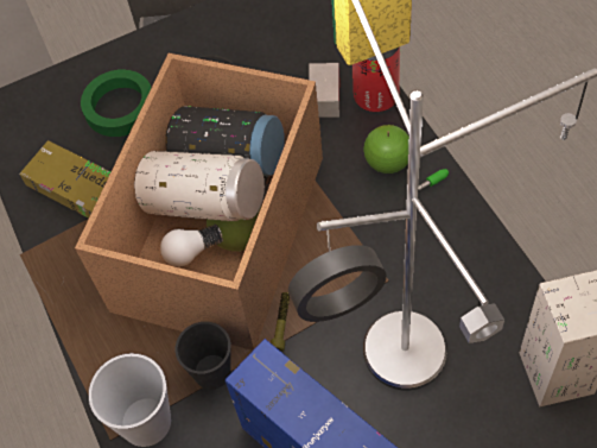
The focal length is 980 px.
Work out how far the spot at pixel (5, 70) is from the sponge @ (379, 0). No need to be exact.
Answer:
Approx. 6 feet
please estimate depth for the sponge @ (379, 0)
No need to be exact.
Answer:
Approx. 3 feet
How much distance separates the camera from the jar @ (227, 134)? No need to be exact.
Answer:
Approx. 4 feet
